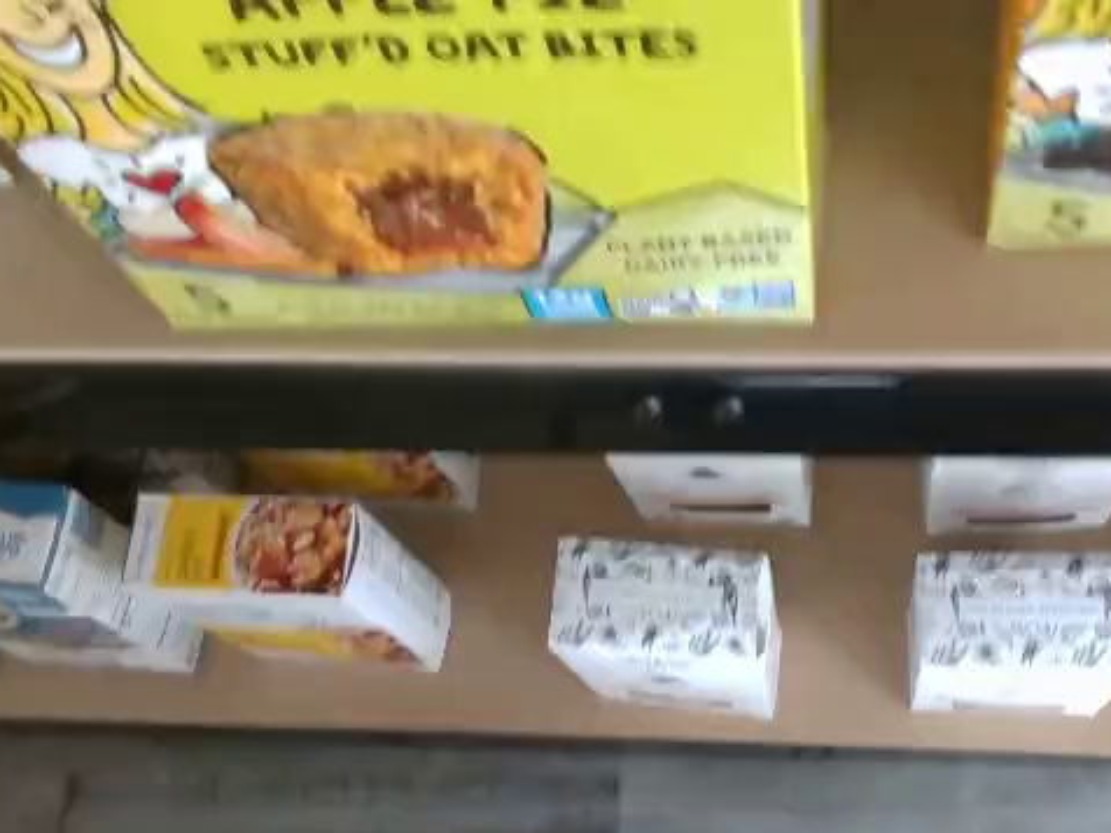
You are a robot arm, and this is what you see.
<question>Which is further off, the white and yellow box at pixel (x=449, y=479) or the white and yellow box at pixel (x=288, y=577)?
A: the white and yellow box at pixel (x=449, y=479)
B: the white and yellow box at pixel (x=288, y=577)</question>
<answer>A: the white and yellow box at pixel (x=449, y=479)</answer>
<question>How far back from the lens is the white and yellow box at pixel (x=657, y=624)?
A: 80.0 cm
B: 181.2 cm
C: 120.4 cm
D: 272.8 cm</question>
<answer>A: 80.0 cm</answer>
